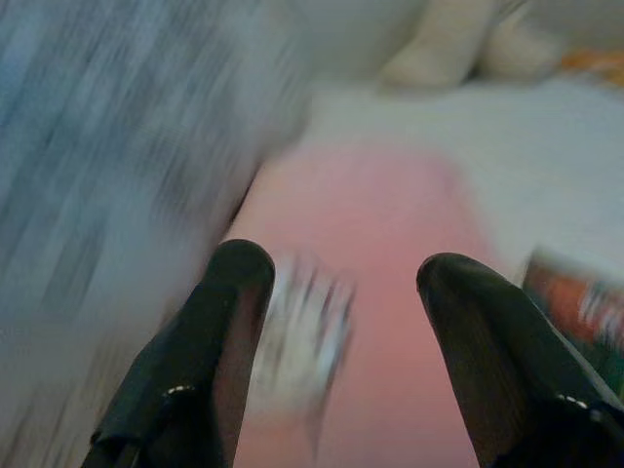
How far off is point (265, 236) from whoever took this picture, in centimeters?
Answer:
28.8 centimeters.
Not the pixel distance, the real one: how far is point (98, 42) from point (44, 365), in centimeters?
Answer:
~18.3 centimeters
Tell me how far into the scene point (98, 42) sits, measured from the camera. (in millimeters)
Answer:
Its depth is about 235 millimeters.
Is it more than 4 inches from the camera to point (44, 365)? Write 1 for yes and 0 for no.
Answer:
1
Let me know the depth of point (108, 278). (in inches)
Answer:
Looks like 8.3 inches.
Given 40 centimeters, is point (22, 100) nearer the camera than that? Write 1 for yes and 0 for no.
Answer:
1
